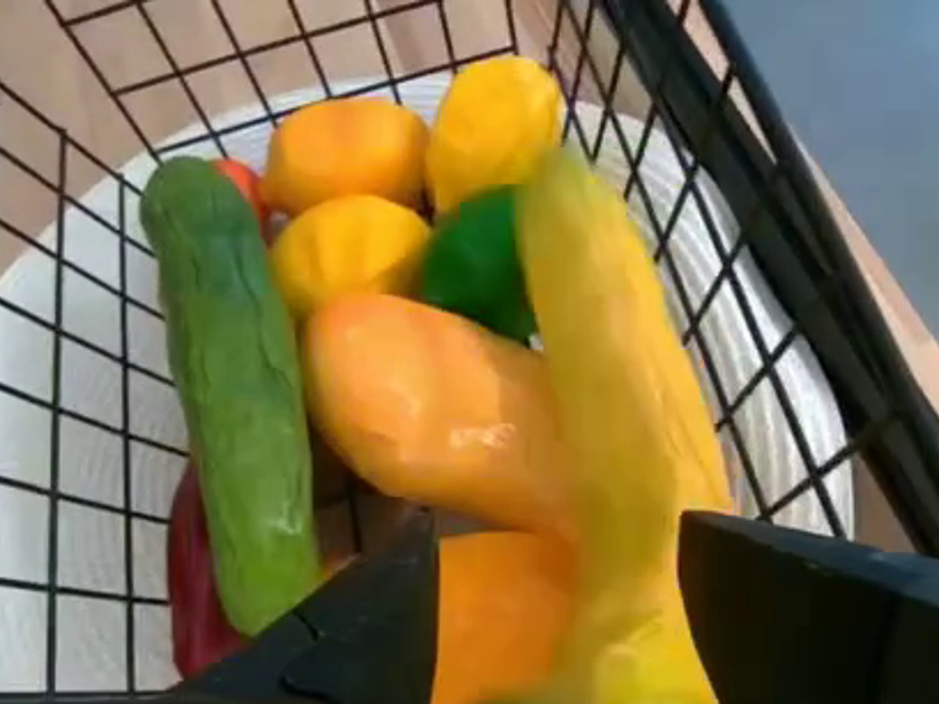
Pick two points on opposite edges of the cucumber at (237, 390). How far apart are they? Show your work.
Real size ≈ 3.2 cm
Opposite edges: (182, 402), (297, 378)
Size in pixels = √((297 - 182)² + (402 - 378)²) = 117 px
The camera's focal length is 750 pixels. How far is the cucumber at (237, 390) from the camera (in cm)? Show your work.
Depth = focal length × real size / size in pixels = 750 × 3.2 / 117 = 20.5 cm
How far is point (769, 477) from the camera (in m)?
0.246
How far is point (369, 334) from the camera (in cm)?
22.6
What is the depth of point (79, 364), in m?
0.307
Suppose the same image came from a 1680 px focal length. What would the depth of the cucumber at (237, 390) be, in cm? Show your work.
Depth = focal length × real size / size in pixels = 1680 × 3.2 / 117 = 45.9 cm
